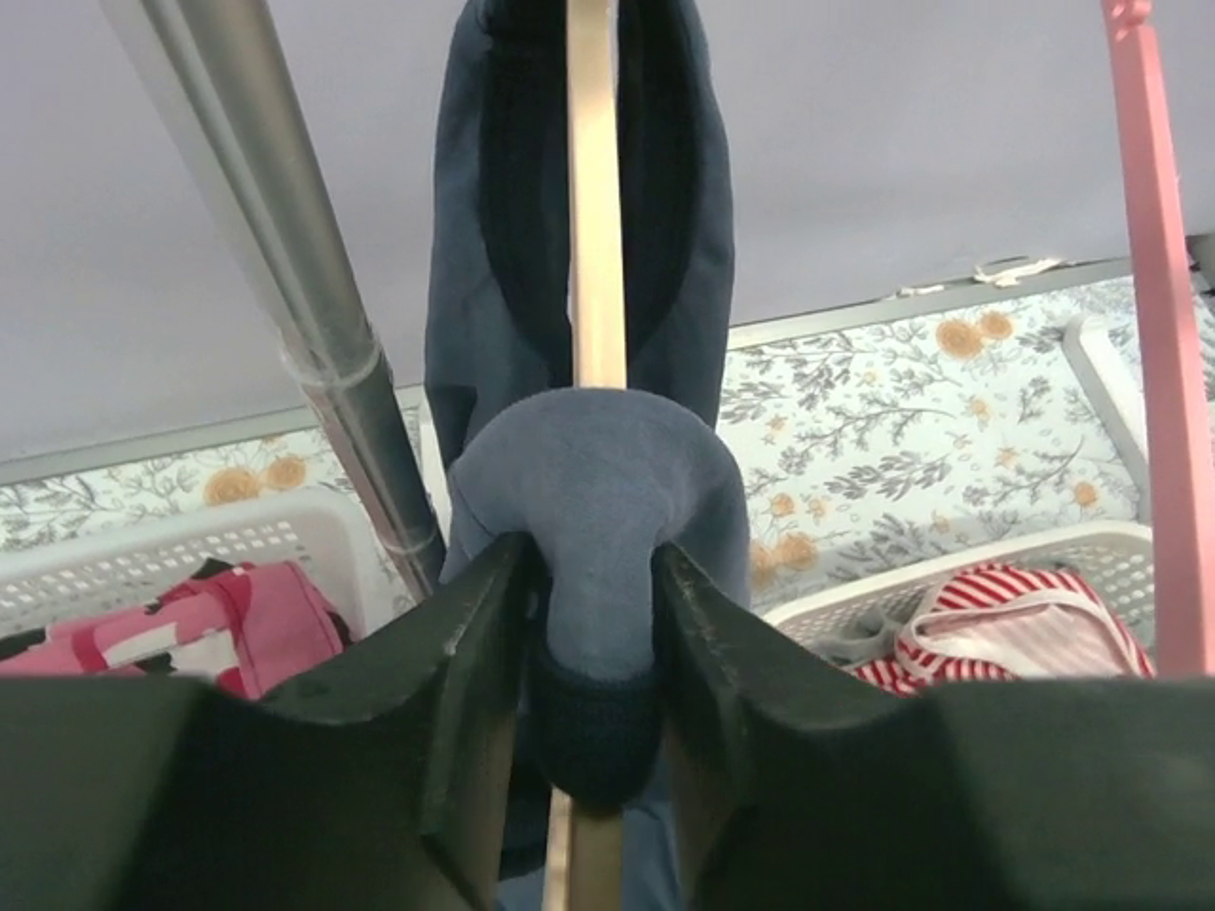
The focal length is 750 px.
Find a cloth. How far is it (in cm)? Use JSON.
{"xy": [242, 627], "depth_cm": 43.4}
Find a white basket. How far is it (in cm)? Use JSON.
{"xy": [107, 570], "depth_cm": 43.9}
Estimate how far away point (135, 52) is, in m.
0.097
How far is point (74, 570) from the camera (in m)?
0.432
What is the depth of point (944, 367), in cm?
63.6
